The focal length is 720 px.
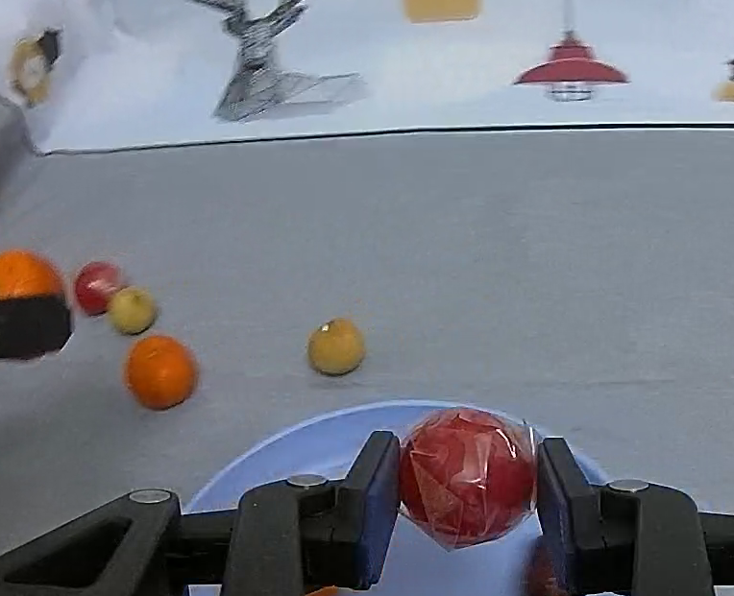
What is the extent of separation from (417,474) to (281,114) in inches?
17.05

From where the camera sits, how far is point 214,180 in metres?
0.491

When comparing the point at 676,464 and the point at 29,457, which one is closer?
the point at 676,464

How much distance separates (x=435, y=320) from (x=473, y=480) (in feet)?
0.751

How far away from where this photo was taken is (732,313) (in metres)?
0.320

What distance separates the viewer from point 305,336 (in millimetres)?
374

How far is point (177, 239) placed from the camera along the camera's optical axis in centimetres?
45.3

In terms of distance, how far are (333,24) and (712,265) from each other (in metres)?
0.360

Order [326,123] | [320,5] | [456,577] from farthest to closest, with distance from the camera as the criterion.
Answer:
[320,5], [326,123], [456,577]

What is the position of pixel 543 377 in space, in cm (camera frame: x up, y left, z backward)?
(-3.7, -8.0, -32.3)

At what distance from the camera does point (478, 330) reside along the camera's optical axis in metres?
0.351

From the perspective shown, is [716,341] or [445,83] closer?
[716,341]

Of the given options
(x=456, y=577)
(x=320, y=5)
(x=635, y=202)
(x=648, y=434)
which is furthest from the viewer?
(x=320, y=5)

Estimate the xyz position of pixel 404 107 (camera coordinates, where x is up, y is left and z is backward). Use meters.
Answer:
(0.136, -0.025, -0.504)

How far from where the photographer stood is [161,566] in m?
0.085

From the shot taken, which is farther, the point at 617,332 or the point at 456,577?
the point at 617,332

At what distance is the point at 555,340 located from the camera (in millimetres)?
336

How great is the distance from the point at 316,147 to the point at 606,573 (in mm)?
429

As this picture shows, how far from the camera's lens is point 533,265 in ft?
1.221

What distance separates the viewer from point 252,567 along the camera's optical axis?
79 millimetres

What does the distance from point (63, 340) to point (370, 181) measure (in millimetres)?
271

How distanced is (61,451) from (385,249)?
0.211m

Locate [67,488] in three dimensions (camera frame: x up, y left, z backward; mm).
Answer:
(-95, 153, -334)
